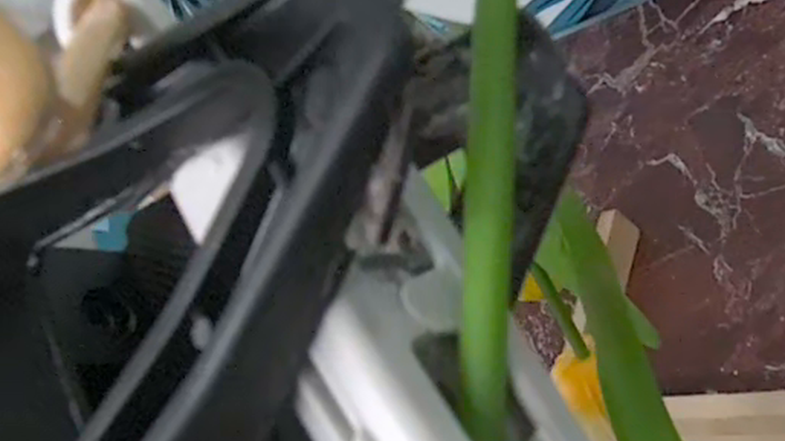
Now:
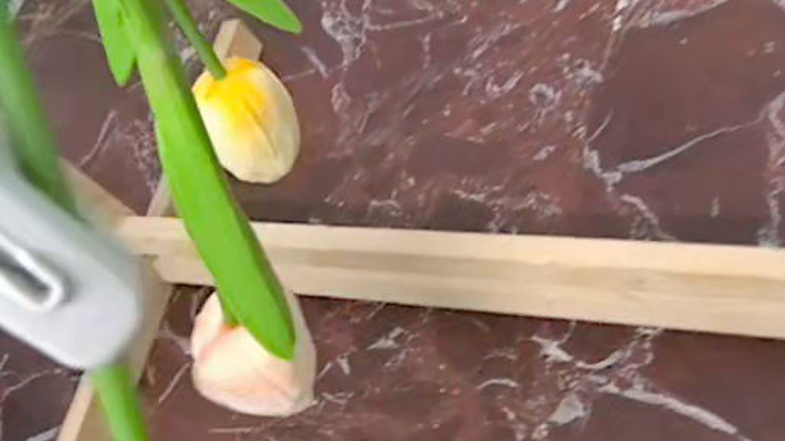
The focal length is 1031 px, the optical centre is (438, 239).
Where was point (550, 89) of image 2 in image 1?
out of view
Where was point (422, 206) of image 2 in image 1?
out of view
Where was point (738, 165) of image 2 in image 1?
out of view
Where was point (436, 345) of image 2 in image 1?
out of view
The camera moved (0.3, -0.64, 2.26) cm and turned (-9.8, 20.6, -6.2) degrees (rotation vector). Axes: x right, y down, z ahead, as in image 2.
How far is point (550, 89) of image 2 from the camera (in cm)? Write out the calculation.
In image 1: out of view, so can't triangulate
Estimated depth ~ 47.6 cm
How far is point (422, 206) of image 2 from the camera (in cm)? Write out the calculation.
In image 1: out of view, so can't triangulate
Estimated depth ~ 47.9 cm
